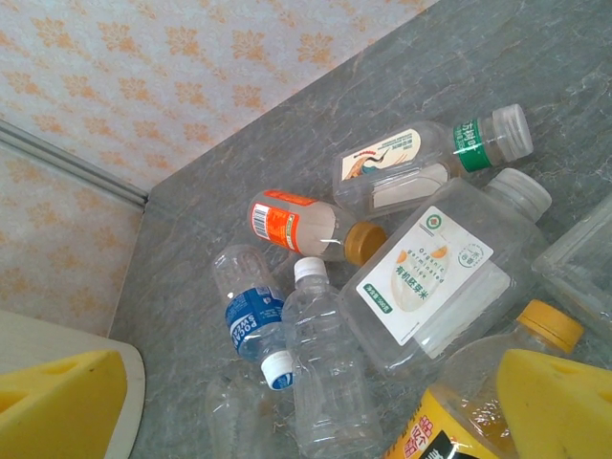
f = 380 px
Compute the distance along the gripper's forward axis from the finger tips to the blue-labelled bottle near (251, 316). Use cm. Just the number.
20.6
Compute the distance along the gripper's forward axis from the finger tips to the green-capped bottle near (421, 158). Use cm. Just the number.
22.3
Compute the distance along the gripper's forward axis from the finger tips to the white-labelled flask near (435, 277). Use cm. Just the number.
14.4
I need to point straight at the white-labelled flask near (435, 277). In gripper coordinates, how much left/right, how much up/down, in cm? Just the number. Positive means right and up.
(+8.5, -7.0)
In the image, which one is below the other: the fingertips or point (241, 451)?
point (241, 451)
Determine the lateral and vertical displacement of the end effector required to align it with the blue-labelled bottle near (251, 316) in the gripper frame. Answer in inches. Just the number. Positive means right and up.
(-2.2, -6.0)
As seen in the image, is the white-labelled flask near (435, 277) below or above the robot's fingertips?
above
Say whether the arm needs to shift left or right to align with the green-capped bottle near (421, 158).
right
